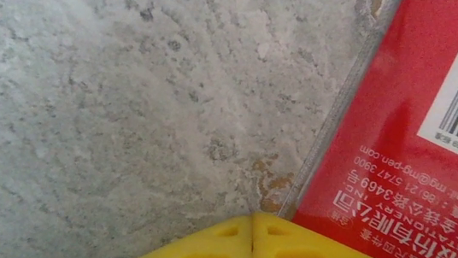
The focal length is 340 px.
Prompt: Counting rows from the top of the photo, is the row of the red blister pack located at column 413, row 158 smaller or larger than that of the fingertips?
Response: smaller

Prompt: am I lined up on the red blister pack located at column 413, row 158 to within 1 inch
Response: no

